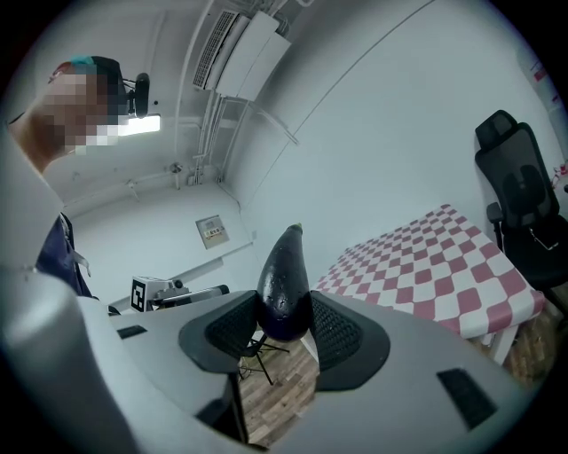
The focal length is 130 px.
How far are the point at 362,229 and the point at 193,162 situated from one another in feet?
9.07

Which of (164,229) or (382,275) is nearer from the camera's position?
(382,275)

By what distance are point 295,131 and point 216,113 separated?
1187 mm

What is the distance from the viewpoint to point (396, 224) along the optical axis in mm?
943

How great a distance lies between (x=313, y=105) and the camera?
108.2 cm

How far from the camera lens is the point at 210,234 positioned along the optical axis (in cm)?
222.3

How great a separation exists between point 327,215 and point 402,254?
2.887 feet

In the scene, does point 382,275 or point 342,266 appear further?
point 342,266

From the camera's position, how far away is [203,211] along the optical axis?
7.524 feet

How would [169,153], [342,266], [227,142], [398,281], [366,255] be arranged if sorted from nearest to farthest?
[398,281] → [366,255] → [342,266] → [169,153] → [227,142]

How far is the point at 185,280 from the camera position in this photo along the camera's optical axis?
1777 mm

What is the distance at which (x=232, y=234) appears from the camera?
2454 millimetres

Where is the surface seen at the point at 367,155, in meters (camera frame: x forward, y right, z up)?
(0.946, 0.708, 0.595)

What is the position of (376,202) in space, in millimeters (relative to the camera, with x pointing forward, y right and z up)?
(1018, 805, 202)

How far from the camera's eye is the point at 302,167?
1.44m

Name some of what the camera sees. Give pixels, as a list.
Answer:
- eggplant [284,282]

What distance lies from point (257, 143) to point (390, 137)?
168.1 centimetres

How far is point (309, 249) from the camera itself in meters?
1.72
